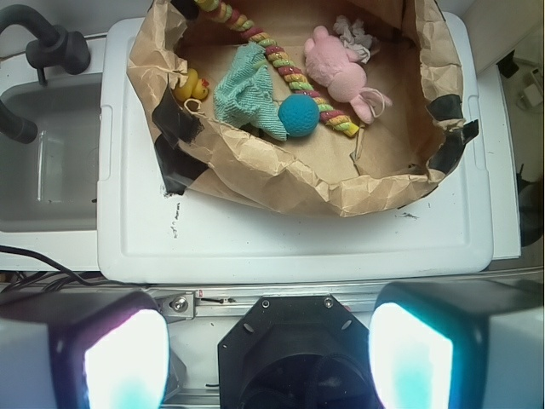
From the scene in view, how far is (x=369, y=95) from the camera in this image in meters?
0.304

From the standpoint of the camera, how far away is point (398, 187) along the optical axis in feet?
0.714

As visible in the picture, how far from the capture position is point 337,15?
0.320 metres

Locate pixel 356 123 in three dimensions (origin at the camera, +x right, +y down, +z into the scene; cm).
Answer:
(11.4, -10.0, 32.4)

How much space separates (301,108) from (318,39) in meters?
0.089

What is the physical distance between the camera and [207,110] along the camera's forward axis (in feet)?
1.048

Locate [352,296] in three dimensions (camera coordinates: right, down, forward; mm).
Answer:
(108, 102, 323)

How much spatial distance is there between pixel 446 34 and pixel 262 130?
19.3 centimetres

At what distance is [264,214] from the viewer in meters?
0.328

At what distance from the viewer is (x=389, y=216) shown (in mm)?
328

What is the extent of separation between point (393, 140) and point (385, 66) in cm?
8.9

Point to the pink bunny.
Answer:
(341, 69)

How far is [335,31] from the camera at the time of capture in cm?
32.4

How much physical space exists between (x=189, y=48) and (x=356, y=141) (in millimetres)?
229

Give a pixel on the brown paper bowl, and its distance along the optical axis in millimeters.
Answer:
(281,170), 209 millimeters

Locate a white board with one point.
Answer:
(281, 248)

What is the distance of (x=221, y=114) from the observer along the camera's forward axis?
301 millimetres
